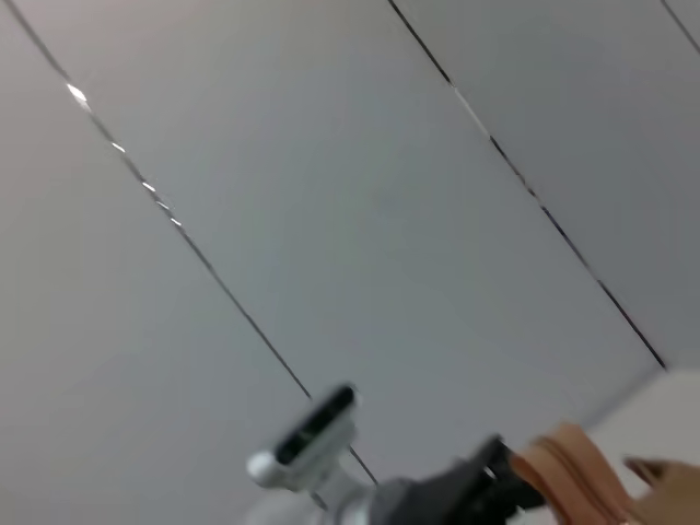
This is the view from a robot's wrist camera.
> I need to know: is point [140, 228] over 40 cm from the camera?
Yes
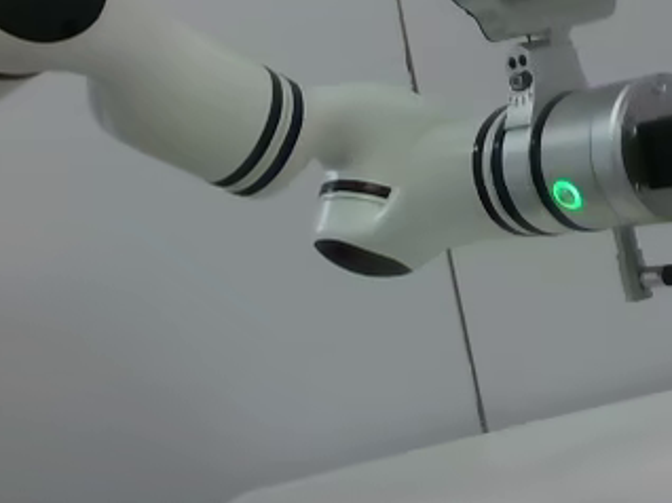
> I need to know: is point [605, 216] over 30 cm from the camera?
Yes
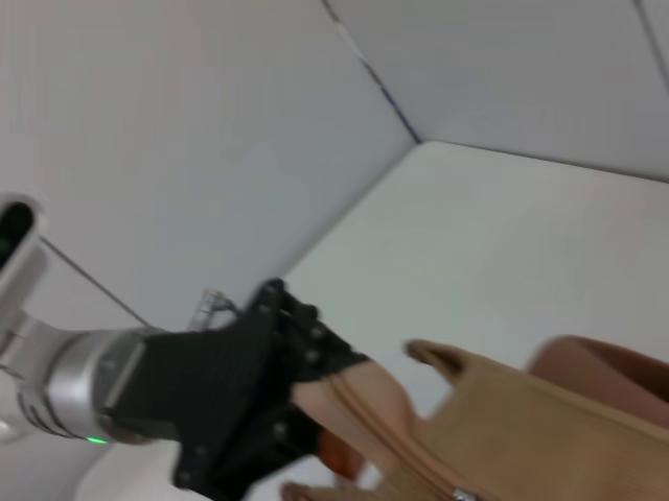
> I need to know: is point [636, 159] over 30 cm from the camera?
Yes
